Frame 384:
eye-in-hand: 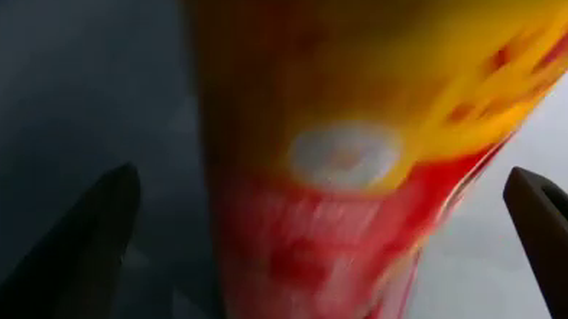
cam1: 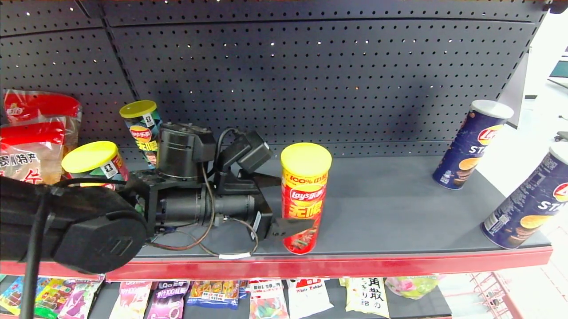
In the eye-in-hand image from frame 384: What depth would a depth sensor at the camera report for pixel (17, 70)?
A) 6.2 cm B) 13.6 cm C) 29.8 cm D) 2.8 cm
C
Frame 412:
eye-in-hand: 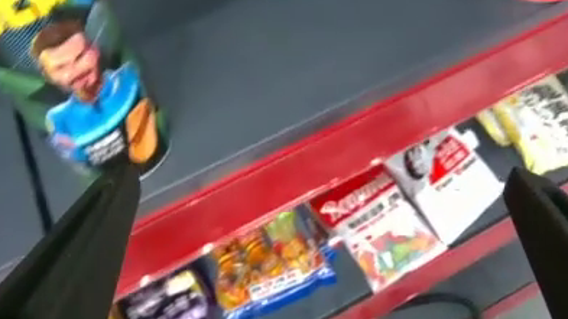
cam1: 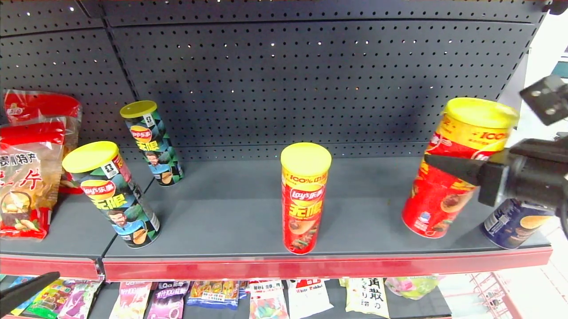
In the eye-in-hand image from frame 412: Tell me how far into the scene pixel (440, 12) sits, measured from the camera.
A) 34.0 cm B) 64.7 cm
A
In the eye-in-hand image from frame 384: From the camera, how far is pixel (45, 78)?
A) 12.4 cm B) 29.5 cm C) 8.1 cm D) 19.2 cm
B
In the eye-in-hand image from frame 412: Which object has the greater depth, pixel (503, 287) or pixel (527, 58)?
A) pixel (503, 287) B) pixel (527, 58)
A
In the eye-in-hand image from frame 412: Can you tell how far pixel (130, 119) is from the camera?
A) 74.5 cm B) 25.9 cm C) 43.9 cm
B
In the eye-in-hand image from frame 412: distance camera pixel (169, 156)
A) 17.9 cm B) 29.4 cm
B
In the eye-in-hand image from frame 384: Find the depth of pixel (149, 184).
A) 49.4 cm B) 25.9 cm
B
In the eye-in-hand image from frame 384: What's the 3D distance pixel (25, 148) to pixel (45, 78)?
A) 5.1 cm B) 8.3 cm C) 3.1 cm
A
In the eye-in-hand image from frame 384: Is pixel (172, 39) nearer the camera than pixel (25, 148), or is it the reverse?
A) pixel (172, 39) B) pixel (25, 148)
B
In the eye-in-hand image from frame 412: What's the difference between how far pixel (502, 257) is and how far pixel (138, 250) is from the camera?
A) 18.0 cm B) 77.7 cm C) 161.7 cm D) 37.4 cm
B
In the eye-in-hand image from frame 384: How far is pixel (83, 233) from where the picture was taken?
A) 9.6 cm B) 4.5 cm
A
